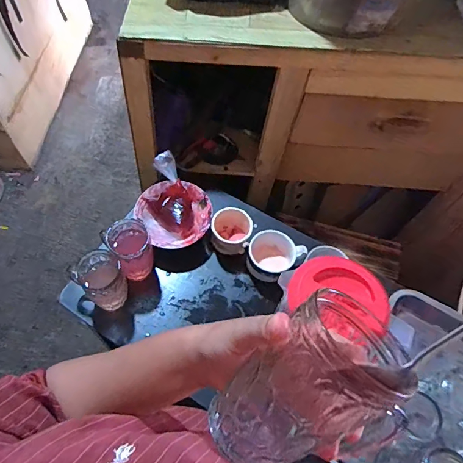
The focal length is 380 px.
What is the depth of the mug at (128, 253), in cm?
70.5
